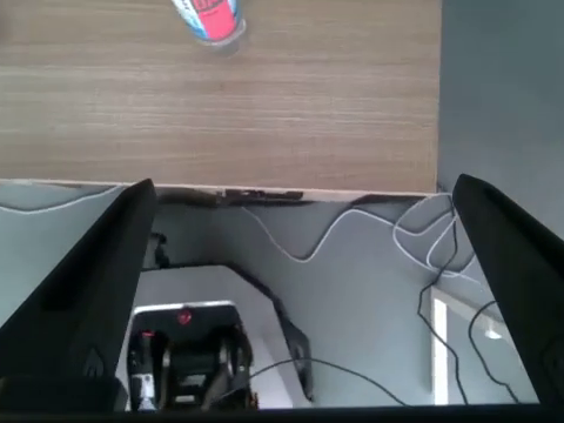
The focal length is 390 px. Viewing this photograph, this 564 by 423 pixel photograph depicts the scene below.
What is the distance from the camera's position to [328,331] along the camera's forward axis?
1.054m

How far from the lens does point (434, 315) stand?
3.419 ft

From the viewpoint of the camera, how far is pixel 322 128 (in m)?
0.399

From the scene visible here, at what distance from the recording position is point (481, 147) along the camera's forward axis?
1.095m

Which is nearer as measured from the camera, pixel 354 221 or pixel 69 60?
pixel 69 60

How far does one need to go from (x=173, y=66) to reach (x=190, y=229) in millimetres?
732

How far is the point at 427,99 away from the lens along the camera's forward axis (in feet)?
1.297

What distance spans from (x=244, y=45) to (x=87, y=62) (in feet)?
0.589

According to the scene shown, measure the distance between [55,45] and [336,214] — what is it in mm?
796

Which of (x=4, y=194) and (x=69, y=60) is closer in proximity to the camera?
(x=69, y=60)

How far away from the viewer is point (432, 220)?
3.502ft

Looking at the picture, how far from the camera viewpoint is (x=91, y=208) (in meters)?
1.104

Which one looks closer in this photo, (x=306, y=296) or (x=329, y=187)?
(x=329, y=187)

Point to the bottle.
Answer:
(210, 18)

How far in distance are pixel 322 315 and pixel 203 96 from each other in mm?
791

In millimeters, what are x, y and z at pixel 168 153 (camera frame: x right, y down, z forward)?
(-121, -62, 406)

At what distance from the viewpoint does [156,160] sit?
0.406m

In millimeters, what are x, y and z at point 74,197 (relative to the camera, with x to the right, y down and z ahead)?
(-611, -40, 1112)
